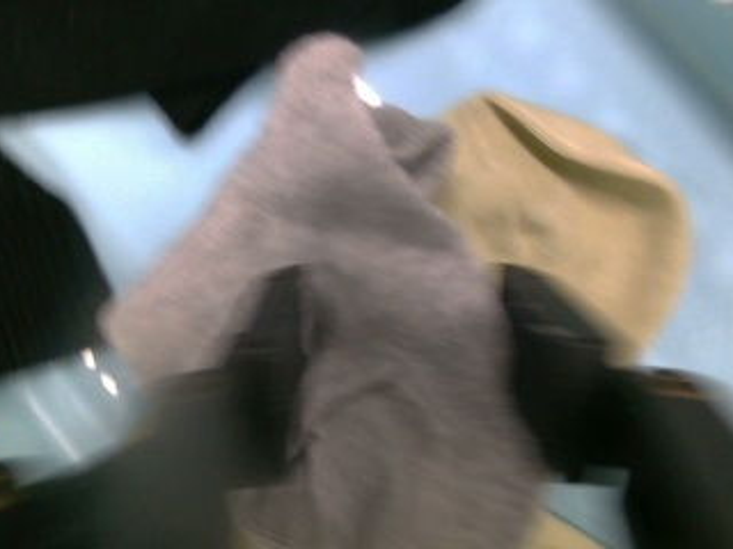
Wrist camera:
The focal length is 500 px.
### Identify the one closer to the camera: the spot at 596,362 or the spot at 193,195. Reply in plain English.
The spot at 596,362 and the spot at 193,195 differ in depth, and the closer of them is the spot at 596,362.

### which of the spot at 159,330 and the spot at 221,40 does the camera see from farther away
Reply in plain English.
Ranking the spot at 159,330 and the spot at 221,40 by depth, the farther comes out as the spot at 221,40.

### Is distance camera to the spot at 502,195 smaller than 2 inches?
no

